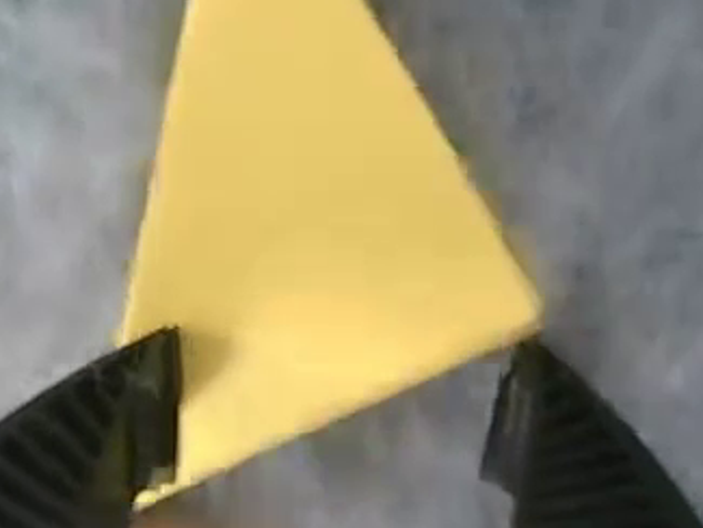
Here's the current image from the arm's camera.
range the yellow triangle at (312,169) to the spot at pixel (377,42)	1.6 cm
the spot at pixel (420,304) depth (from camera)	11.8 cm
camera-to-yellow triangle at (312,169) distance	11.0 cm
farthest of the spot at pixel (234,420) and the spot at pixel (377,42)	The spot at pixel (234,420)
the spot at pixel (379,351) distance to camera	12.0 cm
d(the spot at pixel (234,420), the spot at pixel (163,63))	4.6 cm
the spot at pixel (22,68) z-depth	10.8 cm
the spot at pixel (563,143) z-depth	11.6 cm
